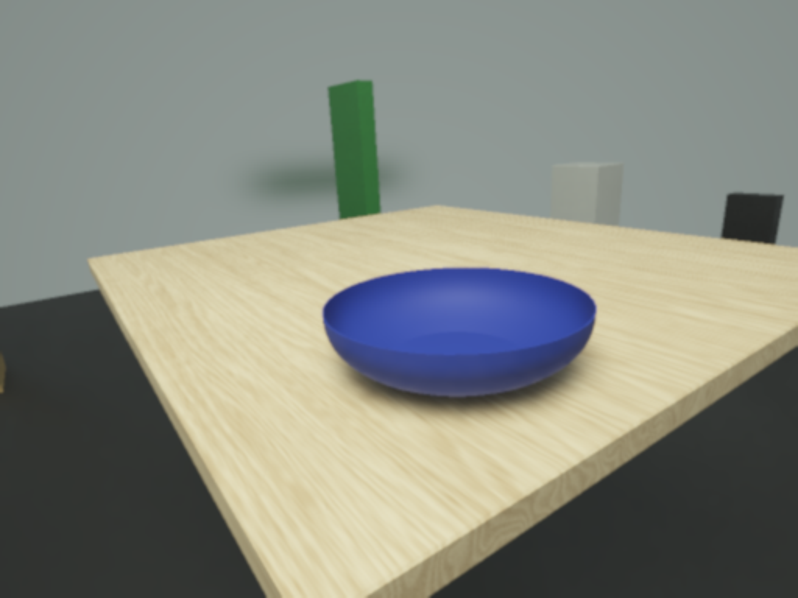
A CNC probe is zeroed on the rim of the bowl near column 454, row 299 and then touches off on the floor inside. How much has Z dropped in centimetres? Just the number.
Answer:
5.9
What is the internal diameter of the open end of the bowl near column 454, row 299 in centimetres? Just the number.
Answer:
24.2
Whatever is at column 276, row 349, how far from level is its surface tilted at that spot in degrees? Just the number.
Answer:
0
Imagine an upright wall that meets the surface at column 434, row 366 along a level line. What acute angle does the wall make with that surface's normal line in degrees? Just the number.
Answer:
84
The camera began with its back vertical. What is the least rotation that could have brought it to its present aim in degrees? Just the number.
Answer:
18
